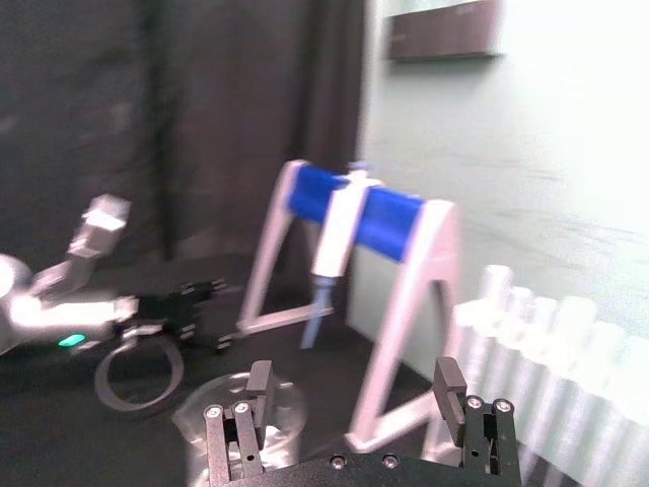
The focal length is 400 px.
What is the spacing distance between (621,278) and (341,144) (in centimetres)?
62.8

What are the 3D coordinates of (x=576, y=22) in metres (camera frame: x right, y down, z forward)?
(0.397, -0.348, 0.621)

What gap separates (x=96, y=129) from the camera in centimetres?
73.0

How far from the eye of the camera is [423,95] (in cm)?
87.0

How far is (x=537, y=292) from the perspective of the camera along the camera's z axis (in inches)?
28.21

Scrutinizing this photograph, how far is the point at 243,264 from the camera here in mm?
914

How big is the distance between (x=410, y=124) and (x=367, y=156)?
15.3cm

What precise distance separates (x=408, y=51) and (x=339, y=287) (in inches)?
24.35

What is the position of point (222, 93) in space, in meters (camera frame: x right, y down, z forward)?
(-0.213, -0.316, 0.836)

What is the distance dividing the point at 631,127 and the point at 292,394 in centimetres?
61.4

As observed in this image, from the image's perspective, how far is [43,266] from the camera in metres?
0.760

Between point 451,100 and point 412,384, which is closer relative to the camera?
point 412,384

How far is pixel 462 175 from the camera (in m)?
0.815

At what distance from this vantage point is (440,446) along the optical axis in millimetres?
433

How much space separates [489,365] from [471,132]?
0.475m

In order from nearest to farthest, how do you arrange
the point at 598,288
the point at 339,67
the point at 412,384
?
the point at 412,384
the point at 598,288
the point at 339,67

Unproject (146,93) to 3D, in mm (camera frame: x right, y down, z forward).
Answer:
(-340, -288, 760)

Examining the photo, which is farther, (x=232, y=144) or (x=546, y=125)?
(x=232, y=144)

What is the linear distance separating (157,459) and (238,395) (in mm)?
130

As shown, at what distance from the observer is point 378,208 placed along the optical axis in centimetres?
45.5

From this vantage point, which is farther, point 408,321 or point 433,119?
point 433,119

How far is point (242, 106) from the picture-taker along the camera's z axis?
2.846 ft

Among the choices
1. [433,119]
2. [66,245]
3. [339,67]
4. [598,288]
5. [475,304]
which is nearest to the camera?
[475,304]
